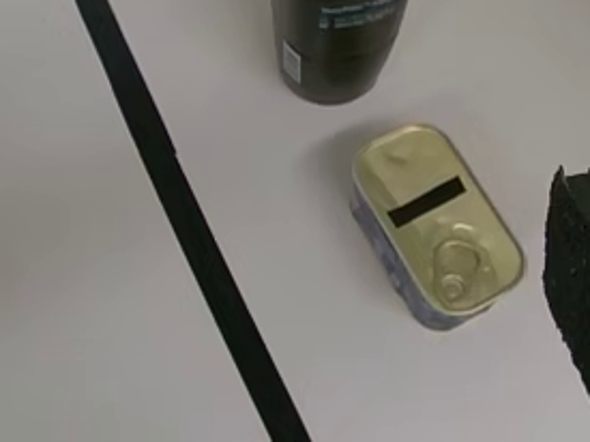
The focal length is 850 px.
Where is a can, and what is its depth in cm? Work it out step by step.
Position in the image: (445, 247)
Edge pixels: (375, 138), (485, 310)
Size in pixels = √((485 - 375)² + (310 - 138)²) = 204 px
Physical size ≈ 10.3 cm
Distance from the camera = focal length · physical size / size in pixels = 850 · 10.3 / 204 = 42.9 cm
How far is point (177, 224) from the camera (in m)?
0.466
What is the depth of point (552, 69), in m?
0.527
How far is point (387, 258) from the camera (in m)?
0.442
